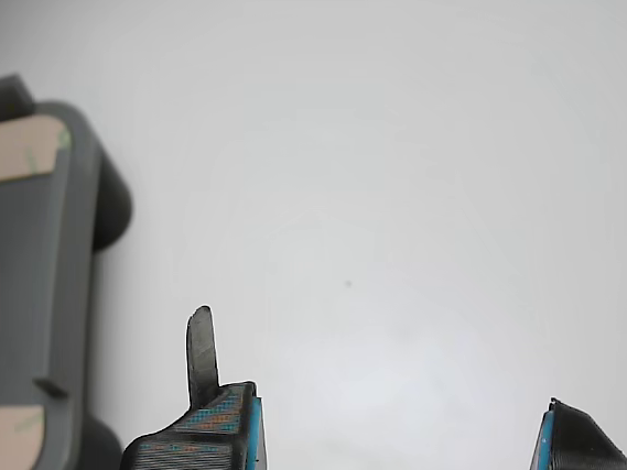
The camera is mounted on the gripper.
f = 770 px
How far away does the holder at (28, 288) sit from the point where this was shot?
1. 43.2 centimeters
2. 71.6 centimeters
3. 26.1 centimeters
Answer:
3.
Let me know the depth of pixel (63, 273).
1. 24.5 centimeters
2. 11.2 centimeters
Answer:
1.
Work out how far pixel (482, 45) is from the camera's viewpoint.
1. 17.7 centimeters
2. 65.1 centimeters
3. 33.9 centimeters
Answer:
3.
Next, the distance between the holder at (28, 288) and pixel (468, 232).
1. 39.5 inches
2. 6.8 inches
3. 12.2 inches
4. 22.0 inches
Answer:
2.
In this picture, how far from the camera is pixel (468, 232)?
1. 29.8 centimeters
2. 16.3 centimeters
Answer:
1.
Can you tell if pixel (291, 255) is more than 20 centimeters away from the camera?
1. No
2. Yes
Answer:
2.
